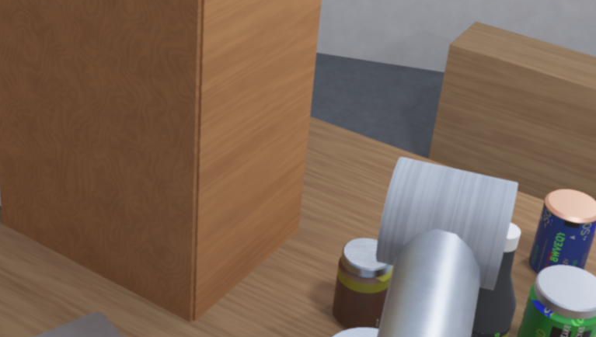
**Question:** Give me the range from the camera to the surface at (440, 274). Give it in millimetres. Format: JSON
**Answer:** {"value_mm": 632}

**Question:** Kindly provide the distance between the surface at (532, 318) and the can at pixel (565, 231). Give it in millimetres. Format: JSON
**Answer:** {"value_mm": 200}

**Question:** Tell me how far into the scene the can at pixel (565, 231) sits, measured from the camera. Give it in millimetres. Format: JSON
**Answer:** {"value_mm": 1213}

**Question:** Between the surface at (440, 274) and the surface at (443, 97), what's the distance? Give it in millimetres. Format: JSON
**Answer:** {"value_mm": 2227}

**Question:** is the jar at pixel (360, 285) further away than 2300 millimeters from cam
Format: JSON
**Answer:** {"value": false}

